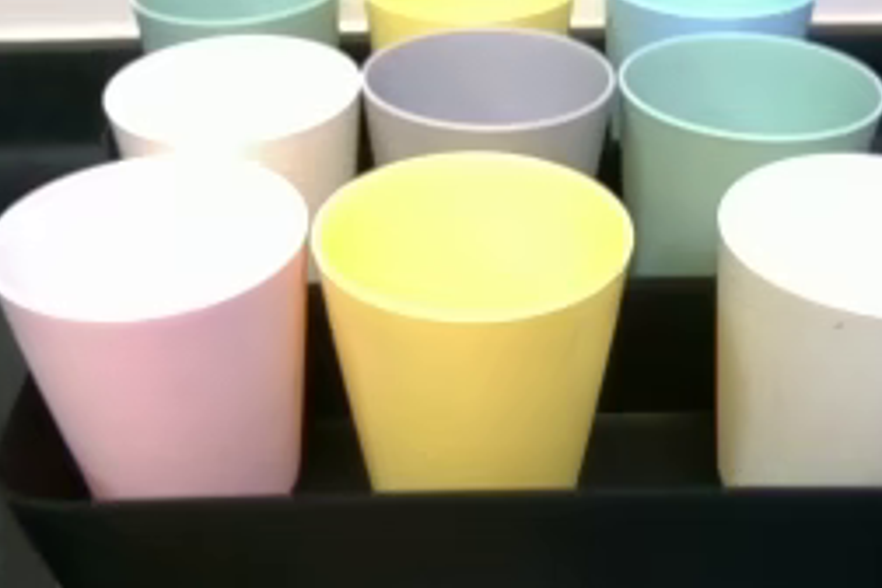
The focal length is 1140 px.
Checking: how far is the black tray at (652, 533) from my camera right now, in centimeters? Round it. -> ~28cm
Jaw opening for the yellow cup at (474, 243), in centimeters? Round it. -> ~6cm
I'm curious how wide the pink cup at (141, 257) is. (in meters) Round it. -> ~0.06m
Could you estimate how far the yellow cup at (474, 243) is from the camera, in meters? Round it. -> ~0.30m
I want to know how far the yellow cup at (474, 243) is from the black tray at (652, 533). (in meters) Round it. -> ~0.09m
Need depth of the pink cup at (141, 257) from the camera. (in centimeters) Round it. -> ~29cm
